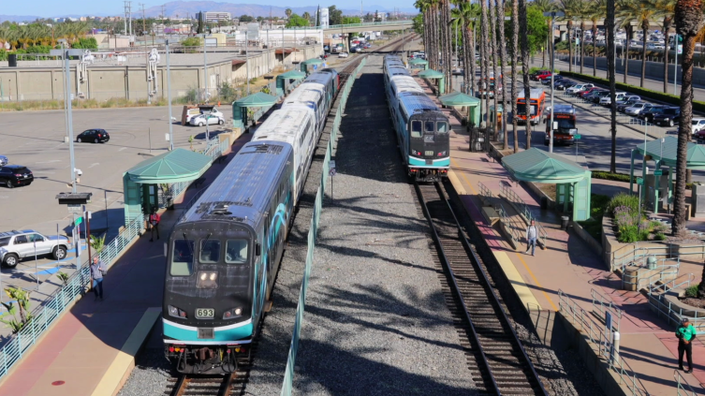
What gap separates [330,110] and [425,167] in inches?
1158

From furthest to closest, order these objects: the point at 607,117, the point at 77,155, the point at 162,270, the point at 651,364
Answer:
the point at 607,117 → the point at 77,155 → the point at 162,270 → the point at 651,364

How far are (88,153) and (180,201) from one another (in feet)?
79.5

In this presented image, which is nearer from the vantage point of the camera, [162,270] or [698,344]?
[698,344]

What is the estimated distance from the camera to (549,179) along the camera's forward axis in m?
29.3

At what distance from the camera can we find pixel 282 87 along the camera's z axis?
7984cm

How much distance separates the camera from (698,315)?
21.1 m

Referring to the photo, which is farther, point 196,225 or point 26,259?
point 26,259

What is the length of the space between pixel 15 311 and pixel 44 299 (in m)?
4.59

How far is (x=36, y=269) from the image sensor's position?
30469mm

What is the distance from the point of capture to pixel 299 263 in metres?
28.0

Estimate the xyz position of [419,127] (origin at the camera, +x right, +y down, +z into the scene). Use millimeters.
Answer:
(3256, -3393, 39219)

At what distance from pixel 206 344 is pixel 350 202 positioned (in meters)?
18.9

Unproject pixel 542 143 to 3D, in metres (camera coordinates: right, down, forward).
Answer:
(12.82, -3.66, 54.82)

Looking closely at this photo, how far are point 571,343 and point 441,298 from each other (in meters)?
4.83

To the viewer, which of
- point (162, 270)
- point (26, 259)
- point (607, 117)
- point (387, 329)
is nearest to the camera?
point (387, 329)

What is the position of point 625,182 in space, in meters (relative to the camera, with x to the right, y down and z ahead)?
(13.16, -0.77, 39.13)

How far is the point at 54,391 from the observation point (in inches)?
700

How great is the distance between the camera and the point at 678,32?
26935mm

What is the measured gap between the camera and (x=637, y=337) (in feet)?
67.1

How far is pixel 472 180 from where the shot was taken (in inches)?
1643

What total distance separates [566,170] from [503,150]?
1982 centimetres

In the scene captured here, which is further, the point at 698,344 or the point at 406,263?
the point at 406,263
